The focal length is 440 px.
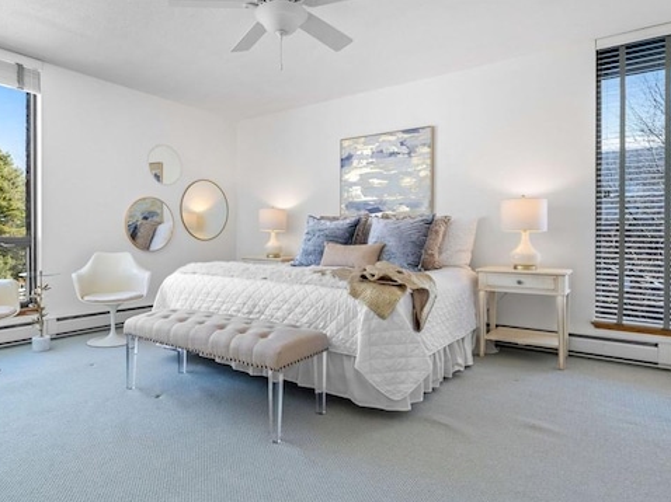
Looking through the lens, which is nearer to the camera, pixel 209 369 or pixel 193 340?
pixel 193 340

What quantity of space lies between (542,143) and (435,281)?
1779 millimetres

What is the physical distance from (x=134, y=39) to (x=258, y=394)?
9.60ft

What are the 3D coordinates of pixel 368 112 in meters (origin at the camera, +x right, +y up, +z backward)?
(0.35, 1.53, -4.91)

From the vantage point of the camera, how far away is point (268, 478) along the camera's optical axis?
1.85m

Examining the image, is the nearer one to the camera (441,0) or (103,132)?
(441,0)

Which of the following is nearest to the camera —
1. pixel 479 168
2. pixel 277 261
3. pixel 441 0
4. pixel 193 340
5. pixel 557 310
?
pixel 193 340

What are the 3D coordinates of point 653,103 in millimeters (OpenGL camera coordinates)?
(2423, 1146, -3609)

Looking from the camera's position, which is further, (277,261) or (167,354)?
(277,261)

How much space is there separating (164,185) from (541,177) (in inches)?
154

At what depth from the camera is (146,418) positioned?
238 cm

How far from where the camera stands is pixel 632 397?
9.70 feet

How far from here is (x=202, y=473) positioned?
1.87 meters

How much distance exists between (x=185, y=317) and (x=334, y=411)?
105cm

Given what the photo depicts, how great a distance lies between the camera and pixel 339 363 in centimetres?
269

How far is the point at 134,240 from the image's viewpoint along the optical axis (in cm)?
473

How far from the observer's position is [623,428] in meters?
2.49

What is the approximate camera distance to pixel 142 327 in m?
2.66

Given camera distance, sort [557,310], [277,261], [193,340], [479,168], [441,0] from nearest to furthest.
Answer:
[193,340], [441,0], [557,310], [479,168], [277,261]

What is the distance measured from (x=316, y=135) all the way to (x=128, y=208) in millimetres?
2318

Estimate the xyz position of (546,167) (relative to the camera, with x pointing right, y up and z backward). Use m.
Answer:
(1.81, 0.73, -4.00)

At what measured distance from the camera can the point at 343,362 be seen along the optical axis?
8.73 feet

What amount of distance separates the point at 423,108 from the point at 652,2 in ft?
6.26
